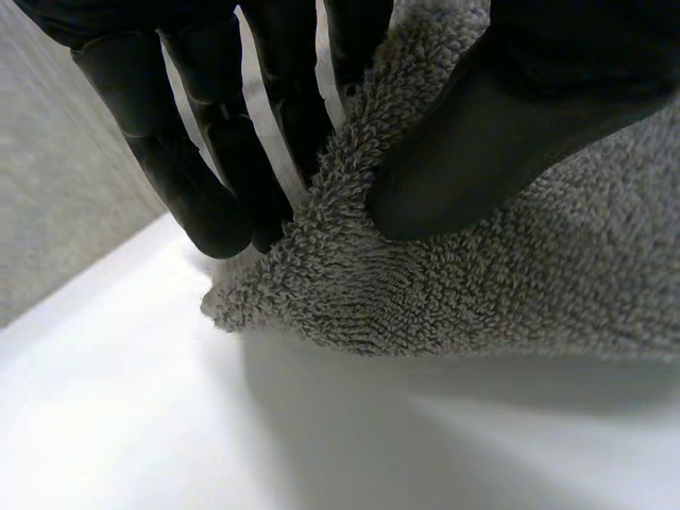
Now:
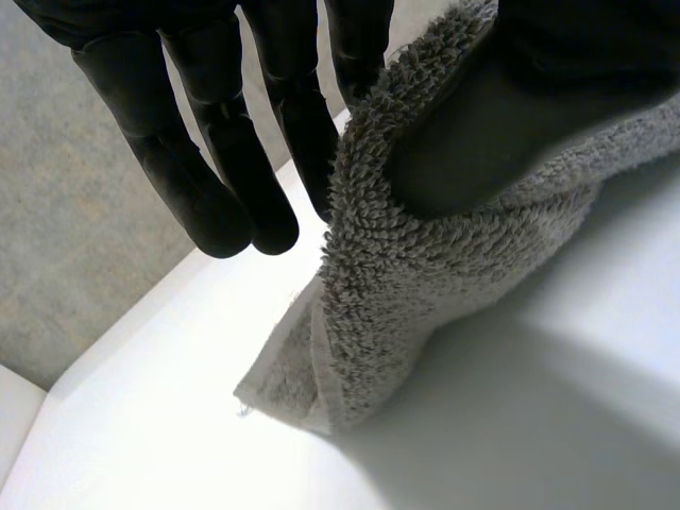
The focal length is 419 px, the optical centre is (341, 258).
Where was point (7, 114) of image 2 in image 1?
out of view
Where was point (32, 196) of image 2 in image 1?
out of view
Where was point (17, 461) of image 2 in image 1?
out of view
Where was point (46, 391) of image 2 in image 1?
out of view
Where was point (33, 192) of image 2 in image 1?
out of view
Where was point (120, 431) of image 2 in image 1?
out of view
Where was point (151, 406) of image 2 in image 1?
out of view
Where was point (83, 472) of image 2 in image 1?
out of view
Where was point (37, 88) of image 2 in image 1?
out of view
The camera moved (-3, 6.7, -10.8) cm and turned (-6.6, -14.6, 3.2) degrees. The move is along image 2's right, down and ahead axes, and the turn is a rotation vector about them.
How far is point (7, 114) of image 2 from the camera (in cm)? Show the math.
Match in image 1: out of view, so can't triangulate
Estimated depth ~ 56.2 cm
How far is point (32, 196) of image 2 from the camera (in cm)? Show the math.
Match in image 1: out of view, so can't triangulate
Estimated depth ~ 59.3 cm
